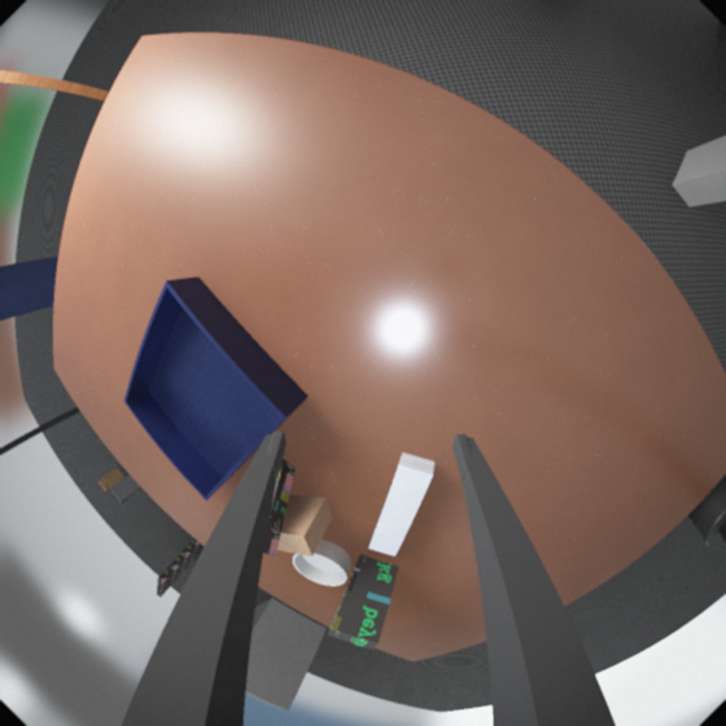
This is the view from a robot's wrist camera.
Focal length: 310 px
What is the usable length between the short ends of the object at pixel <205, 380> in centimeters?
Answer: 18
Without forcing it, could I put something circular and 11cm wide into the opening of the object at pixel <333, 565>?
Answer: Nope.
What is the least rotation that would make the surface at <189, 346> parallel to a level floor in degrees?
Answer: 0
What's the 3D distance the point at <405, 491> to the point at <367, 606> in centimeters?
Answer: 15
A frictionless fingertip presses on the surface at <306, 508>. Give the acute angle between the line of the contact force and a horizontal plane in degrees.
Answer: 0
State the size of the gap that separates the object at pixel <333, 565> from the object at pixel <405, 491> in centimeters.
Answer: 5
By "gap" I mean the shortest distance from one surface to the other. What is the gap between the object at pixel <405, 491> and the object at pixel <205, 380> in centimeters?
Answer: 10
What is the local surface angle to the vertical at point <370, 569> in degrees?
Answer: 0
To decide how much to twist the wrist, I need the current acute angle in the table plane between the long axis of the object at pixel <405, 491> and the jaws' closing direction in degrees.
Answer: 79
